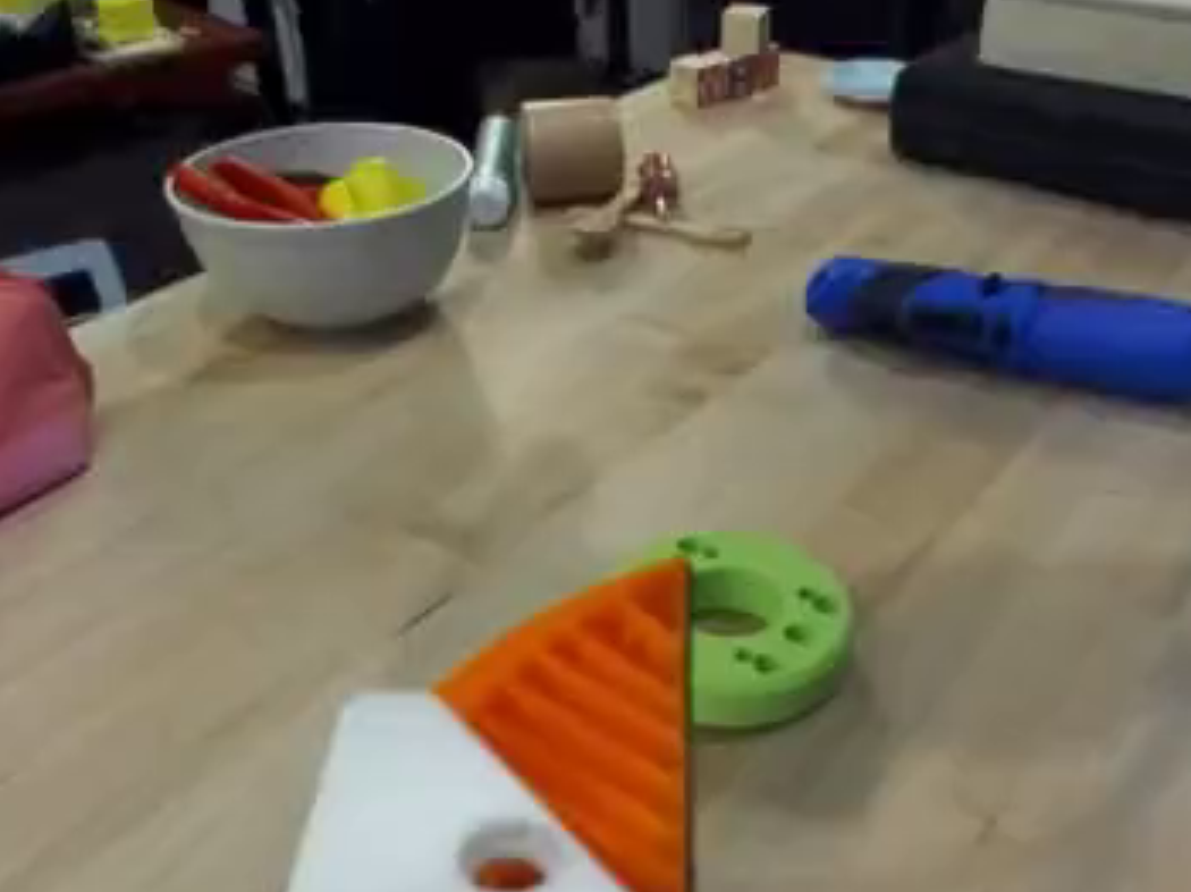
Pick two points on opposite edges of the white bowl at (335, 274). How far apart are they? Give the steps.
Real span ≈ 13.5 cm
Opposite edges: (182, 224), (464, 224)
Apparent span = 464 - 182 = 282 px
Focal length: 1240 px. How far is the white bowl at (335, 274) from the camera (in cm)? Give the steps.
Depth = focal length · real span / apparent span = 1240 · 13.5 / 282 = 59.4 cm
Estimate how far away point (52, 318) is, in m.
0.53
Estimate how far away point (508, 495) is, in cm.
52.0
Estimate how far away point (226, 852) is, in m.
0.37
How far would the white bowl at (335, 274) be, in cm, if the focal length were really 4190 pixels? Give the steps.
Depth = focal length · real span / apparent span = 4190 · 13.5 / 282 = 200.6 cm
